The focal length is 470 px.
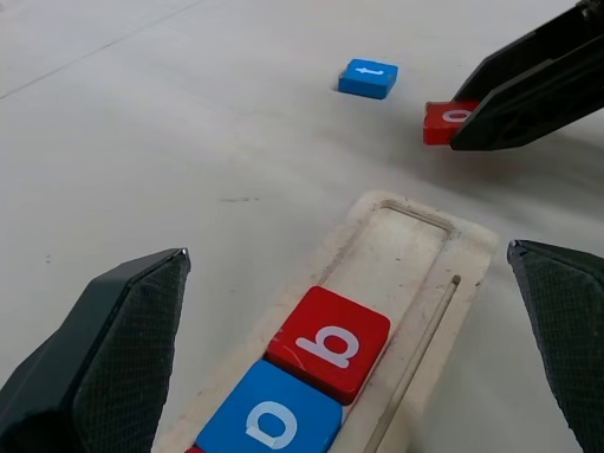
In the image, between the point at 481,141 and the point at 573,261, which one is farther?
the point at 481,141

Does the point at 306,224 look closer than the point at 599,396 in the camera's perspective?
No

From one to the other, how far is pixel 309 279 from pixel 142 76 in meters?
0.203

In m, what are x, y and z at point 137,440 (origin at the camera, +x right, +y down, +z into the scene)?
(-0.026, 0.034, 0.074)

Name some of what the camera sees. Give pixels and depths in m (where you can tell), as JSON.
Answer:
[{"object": "beige table", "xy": [144, 140]}, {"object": "red tile", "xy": [445, 122], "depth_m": 0.219}]

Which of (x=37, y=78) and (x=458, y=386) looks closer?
(x=458, y=386)

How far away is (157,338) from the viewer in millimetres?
85

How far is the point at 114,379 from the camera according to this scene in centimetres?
6.8

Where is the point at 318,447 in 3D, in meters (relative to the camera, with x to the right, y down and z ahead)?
(0.004, 0.058, 0.121)

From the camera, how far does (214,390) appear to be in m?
0.141

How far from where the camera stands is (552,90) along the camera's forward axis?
0.582 feet

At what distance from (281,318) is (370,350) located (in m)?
0.034

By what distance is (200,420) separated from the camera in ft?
0.437

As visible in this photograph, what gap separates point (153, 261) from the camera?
0.092 m

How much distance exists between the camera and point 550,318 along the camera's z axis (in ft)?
0.284

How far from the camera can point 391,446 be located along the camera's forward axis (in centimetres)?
12.9

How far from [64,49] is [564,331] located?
0.368 meters

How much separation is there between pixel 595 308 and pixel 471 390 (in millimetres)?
80
